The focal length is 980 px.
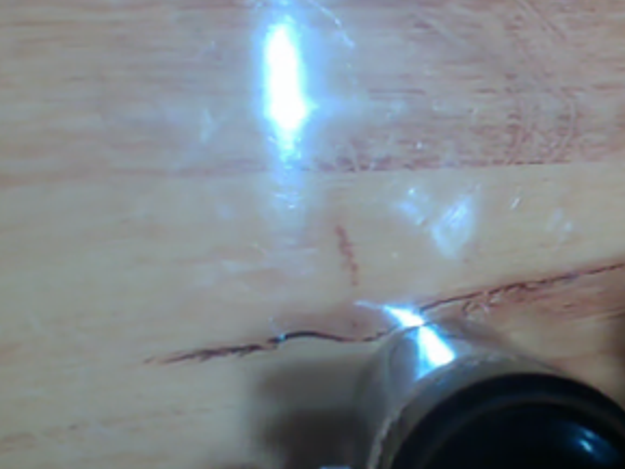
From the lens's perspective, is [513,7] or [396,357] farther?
[513,7]

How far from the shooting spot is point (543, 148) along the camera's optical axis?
0.32 m

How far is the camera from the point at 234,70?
0.32m

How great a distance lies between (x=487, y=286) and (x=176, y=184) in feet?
0.35

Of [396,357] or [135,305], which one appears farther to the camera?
[135,305]

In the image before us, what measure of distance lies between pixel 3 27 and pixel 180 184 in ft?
0.24

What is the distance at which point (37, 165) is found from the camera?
1.037ft

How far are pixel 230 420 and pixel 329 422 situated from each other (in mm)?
32

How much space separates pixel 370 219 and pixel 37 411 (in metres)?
0.12

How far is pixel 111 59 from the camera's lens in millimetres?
316

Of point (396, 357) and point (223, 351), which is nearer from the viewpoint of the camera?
point (396, 357)

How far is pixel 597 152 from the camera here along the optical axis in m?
0.32

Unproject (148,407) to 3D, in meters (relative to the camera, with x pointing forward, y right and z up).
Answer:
(0.318, -0.053, -0.056)

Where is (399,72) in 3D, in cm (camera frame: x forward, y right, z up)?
(31.7, 2.8, 5.3)

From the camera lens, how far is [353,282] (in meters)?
0.32

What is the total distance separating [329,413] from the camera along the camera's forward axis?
0.32 m

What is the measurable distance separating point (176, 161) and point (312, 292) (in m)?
0.06

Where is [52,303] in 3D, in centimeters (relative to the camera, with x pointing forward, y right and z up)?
(31.7, -8.3, -2.2)

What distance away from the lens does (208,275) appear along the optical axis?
318mm

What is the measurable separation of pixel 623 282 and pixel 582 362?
0.03 metres

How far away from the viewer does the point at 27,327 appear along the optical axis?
317mm
